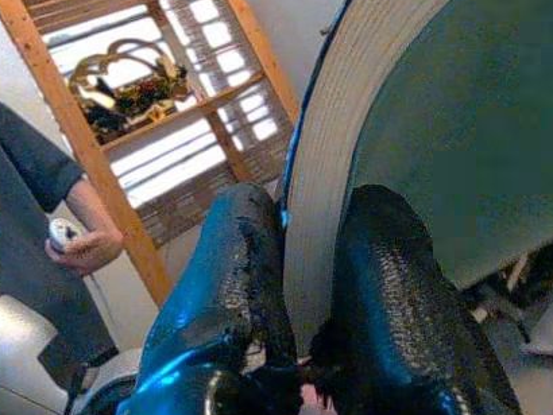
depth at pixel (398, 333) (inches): 2.5
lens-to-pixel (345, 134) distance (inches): 2.8
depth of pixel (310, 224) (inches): 2.9
